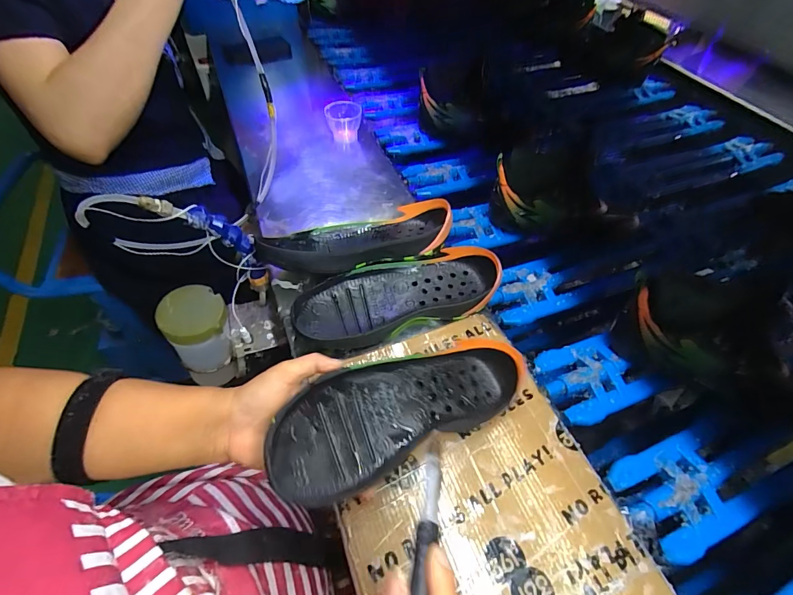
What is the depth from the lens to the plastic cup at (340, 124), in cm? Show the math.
Edge pixels: (342, 100), (342, 143)
Real size across the view: about 7.8 cm
Apparent size = 143 - 100 = 43 px
Focal length: about 390 px
Depth = focal length * real size / apparent size = 390 * 7.8 / 43 = 70.7 cm
